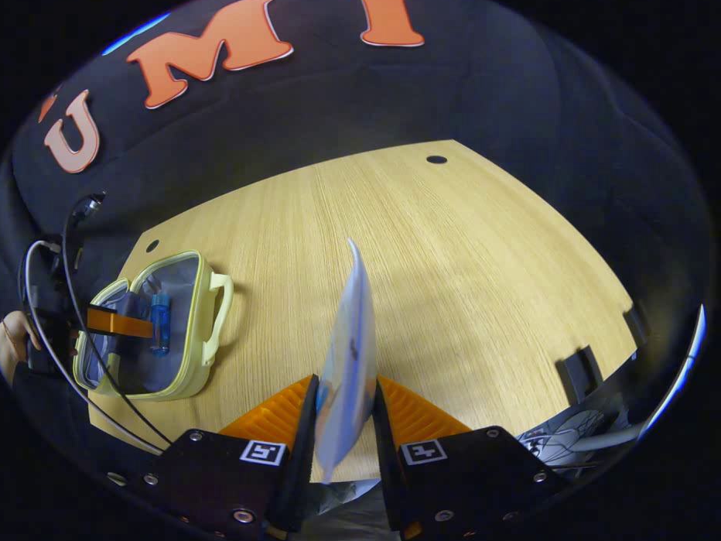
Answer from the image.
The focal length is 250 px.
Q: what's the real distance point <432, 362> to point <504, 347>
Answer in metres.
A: About 0.093 metres.
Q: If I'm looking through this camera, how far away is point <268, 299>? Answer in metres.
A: About 0.360 metres.
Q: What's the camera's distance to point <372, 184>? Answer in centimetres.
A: About 51.9 centimetres.
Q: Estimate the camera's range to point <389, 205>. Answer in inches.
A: About 18.3 inches.
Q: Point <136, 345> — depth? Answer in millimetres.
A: About 283 millimetres.
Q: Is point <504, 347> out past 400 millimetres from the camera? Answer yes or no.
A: No.
